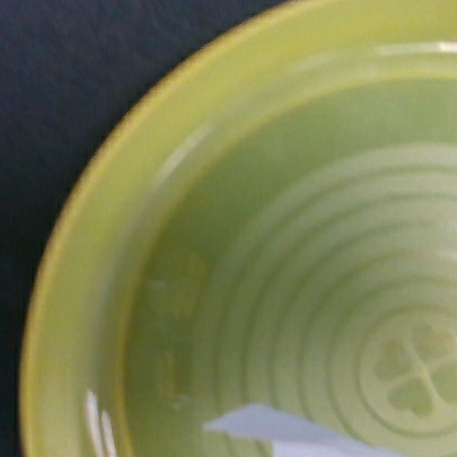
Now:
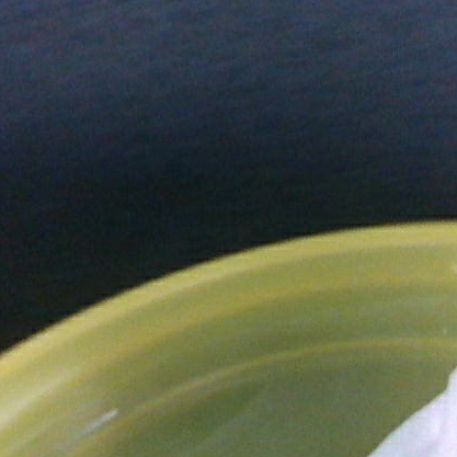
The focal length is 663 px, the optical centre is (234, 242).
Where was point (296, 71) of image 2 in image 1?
out of view
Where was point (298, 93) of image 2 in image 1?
out of view
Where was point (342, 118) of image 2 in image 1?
out of view
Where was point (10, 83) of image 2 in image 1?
out of view
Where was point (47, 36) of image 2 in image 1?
out of view
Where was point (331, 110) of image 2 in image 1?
out of view
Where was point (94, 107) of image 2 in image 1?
out of view
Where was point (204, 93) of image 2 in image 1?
out of view
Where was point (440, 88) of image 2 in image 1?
out of view
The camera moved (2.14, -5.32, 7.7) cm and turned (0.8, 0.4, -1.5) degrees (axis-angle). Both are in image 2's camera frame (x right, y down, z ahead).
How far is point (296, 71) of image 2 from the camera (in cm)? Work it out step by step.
Same point in image 1: out of view, so can't triangulate
Depth ≈ 9.7 cm
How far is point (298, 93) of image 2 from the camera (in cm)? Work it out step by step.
Same point in image 1: out of view, so can't triangulate
Depth ≈ 9.6 cm
